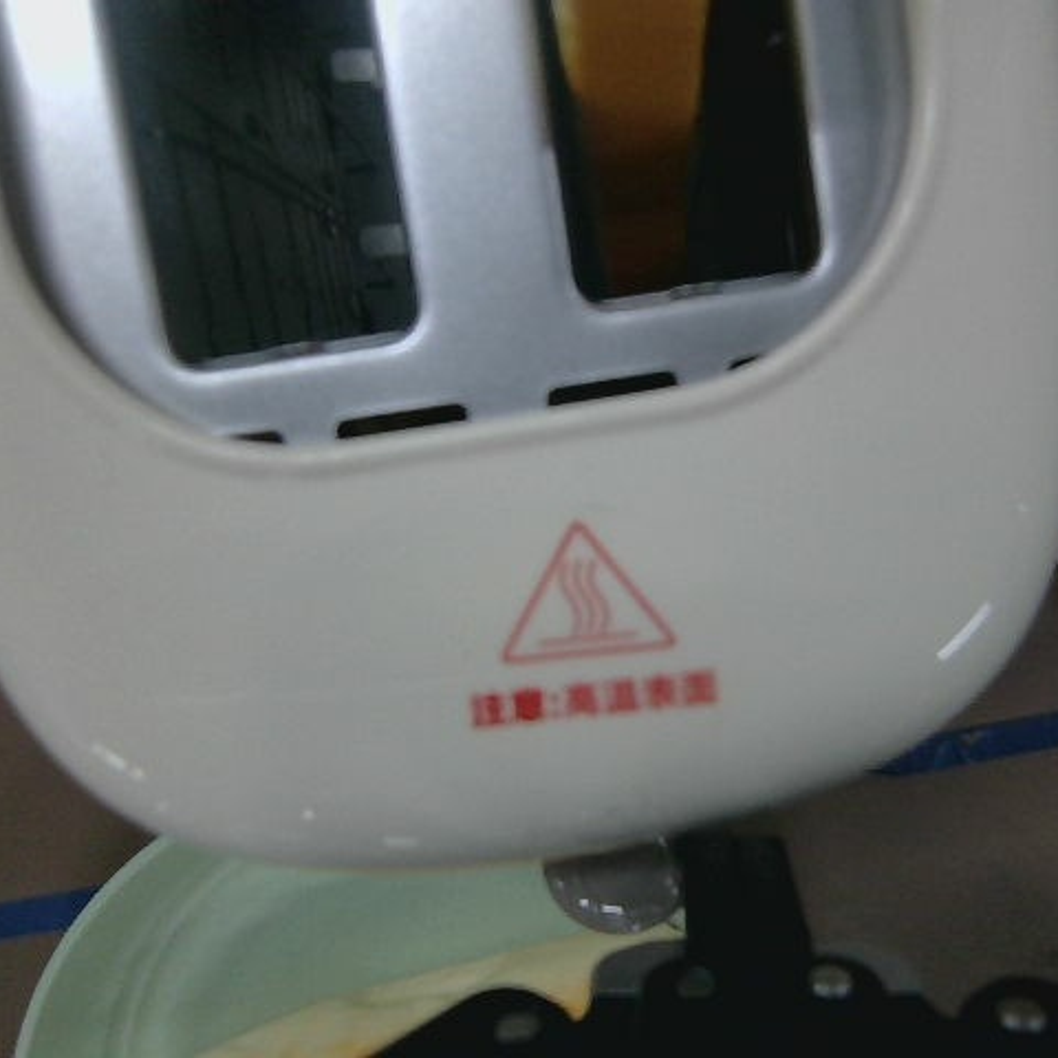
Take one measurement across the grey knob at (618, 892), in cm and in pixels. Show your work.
Real size ≈ 1.5 cm
Opposite edges: (558, 904), (679, 881)
Size in pixels = √((679 − 558)² + (904 − 881)²) = 123 px
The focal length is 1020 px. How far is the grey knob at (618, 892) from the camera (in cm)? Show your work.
Depth = focal length × real size ÷ size in pixels = 1020 × 1.5 ÷ 123 = 12.4 cm
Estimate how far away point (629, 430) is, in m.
0.10
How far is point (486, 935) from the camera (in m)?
0.27
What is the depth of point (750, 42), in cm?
10.9
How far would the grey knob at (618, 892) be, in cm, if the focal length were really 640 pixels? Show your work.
Depth = focal length × real size ÷ size in pixels = 640 × 1.5 ÷ 123 = 7.8 cm
